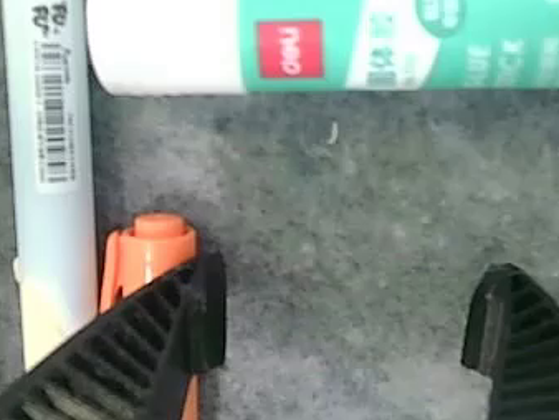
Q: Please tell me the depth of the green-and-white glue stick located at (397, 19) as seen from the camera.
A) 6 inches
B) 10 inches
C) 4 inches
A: C) 4 inches
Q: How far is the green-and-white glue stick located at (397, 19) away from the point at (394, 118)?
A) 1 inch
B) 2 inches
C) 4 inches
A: A) 1 inch
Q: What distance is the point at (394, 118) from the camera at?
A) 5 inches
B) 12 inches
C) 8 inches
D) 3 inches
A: A) 5 inches
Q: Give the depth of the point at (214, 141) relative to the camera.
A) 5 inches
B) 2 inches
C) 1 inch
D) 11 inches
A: A) 5 inches
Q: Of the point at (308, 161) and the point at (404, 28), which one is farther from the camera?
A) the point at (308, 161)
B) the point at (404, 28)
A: A) the point at (308, 161)
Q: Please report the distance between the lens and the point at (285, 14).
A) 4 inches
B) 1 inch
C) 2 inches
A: A) 4 inches
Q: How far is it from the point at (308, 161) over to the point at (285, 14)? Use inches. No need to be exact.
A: 1 inch
